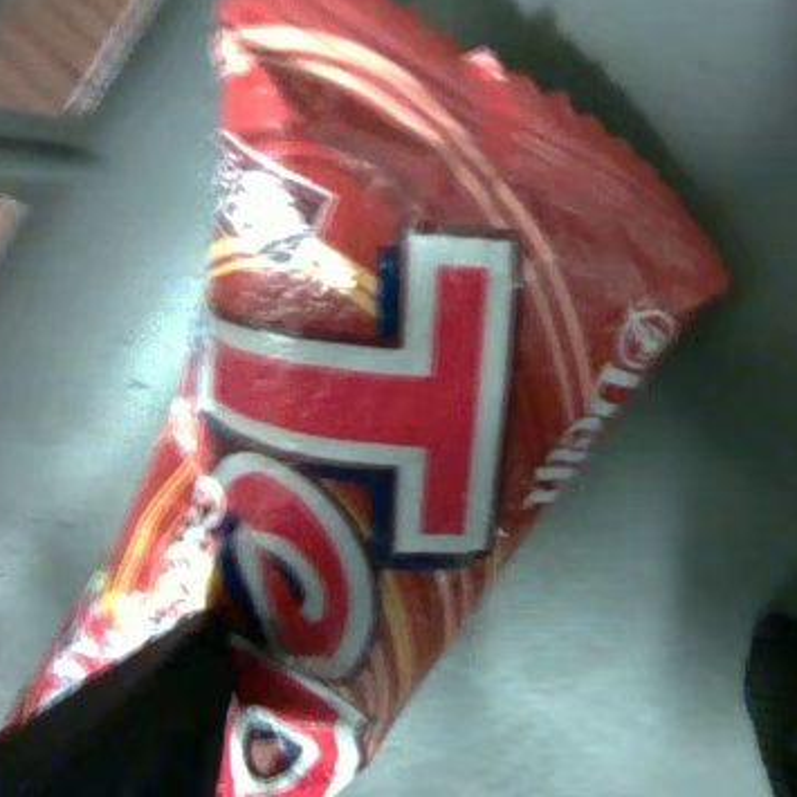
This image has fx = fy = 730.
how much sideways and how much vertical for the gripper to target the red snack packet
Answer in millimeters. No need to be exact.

1 millimeter to the left / 53 millimeters up

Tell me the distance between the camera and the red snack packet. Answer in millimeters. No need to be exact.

67 millimeters

